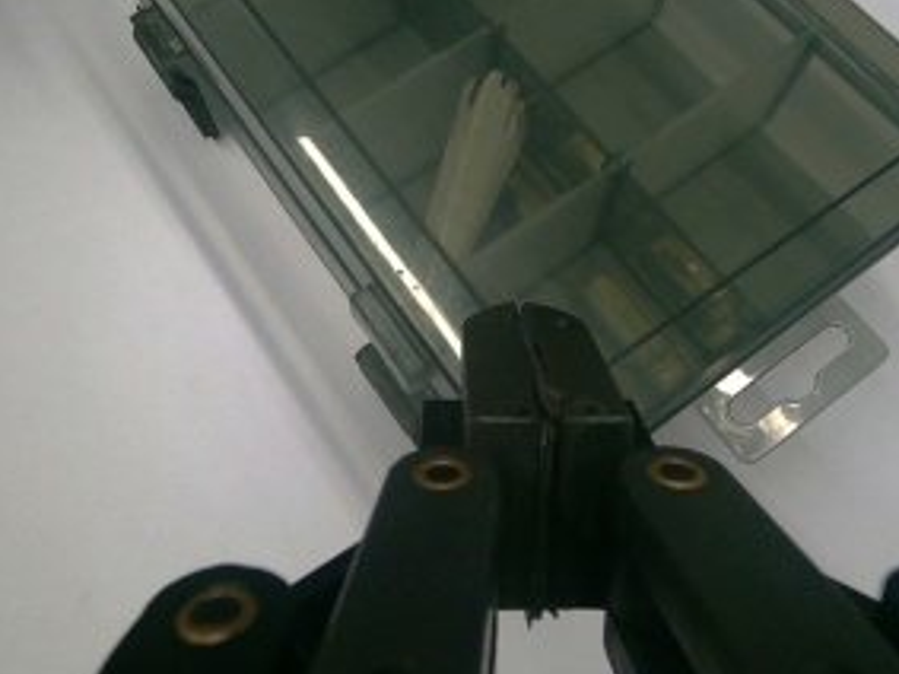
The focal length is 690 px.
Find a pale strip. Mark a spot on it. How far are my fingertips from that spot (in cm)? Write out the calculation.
Where the fingertips would meet: pixel (514, 358), depth ~ 11.2 cm
Pale strip: pixel (471, 163), depth ~ 17.4 cm
Ahead = object depth - fingertip depth = 17.4 - 11.2 = 6.2 cm
Right of the fingertips ~ -0.6 cm
Down from the fingertips ~ -4.5 cm
Distance = sqrt(ahead**2 + right**2 + down**2) = sqrt(6.2**2 + (-0.6)**2 + (-4.5)**2) = 7.7 cm
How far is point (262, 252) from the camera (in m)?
0.199
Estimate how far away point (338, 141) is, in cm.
15.8
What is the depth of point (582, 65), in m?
0.211
